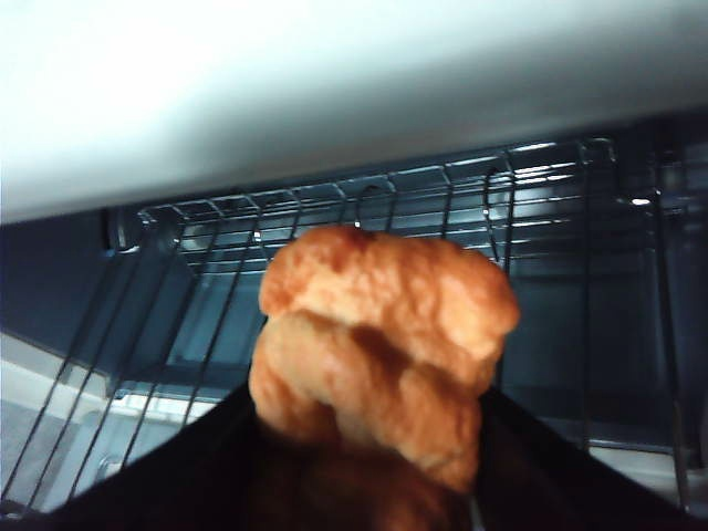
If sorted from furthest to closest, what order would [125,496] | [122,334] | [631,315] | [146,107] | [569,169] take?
1. [122,334]
2. [569,169]
3. [631,315]
4. [146,107]
5. [125,496]

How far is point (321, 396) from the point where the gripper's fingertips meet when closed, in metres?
0.04

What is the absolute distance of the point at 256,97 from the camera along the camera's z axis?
9.5 cm

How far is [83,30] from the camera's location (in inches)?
3.46

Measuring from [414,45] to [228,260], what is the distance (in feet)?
0.81

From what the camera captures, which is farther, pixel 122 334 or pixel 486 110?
pixel 122 334

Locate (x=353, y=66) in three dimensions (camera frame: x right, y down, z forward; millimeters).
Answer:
(-2, -34, 85)

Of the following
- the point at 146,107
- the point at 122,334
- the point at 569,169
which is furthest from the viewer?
the point at 122,334

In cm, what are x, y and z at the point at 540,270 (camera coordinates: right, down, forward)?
(8.0, 0.3, 22.6)

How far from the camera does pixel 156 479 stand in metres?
0.07

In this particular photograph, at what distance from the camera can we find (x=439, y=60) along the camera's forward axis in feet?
0.27

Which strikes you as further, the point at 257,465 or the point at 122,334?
the point at 122,334

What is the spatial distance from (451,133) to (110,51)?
6.4cm

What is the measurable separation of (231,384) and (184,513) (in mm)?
183

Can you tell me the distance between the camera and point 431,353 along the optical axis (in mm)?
88

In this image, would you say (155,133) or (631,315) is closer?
(155,133)

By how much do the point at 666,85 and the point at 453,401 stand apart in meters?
0.06

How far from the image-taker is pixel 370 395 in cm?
8.2

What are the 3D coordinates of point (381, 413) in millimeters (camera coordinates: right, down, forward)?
(3, 24, 82)

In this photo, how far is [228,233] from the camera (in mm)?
295

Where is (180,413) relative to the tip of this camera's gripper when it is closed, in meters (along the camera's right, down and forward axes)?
(-0.088, 0.042, 0.117)

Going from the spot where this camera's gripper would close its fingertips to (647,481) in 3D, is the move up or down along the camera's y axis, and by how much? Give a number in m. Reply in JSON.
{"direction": "down", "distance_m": 0.040}

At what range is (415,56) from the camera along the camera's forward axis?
0.08 meters

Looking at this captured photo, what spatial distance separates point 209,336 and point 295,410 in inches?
8.41

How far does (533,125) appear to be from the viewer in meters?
0.09

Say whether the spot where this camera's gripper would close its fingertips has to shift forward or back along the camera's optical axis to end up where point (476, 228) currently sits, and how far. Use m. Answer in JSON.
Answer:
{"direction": "forward", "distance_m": 0.119}
